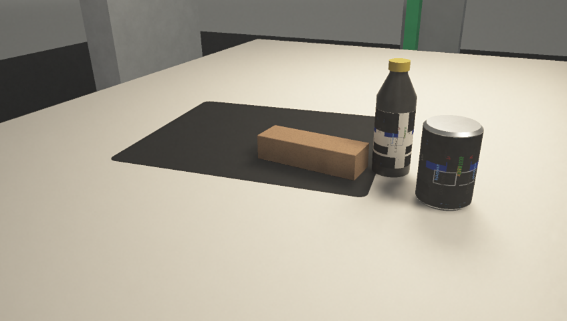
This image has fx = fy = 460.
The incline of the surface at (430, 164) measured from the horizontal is 90°.
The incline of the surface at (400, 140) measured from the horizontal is 90°.
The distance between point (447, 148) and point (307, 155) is 219 mm.
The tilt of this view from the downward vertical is 65°.
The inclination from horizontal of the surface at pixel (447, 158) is 90°.
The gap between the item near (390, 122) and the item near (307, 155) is 6 mm.
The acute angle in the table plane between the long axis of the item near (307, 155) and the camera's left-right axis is 31°.
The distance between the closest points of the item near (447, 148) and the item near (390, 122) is 41 mm.
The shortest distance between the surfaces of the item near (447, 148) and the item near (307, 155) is 89 mm.
